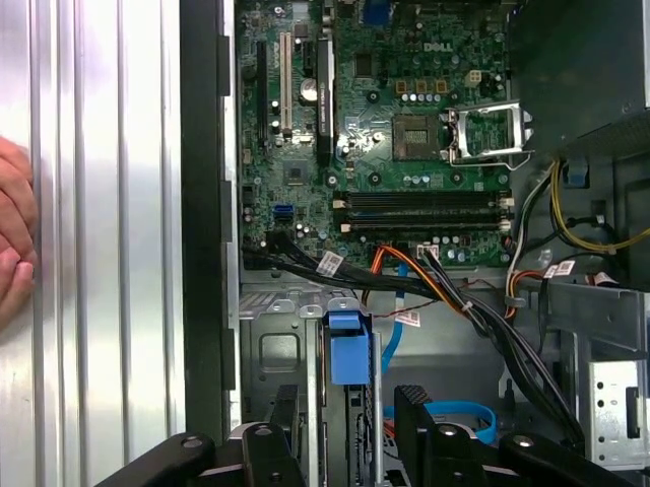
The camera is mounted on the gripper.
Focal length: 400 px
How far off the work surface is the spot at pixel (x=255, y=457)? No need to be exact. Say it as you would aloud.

twenty-eight centimetres

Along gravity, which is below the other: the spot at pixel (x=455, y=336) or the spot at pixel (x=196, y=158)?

the spot at pixel (x=455, y=336)

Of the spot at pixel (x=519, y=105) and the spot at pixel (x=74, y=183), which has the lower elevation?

the spot at pixel (x=74, y=183)

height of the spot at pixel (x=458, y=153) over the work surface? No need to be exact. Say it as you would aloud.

two centimetres

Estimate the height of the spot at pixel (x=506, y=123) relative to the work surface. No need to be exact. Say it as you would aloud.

two centimetres

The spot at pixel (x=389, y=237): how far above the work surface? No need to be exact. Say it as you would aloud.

two centimetres

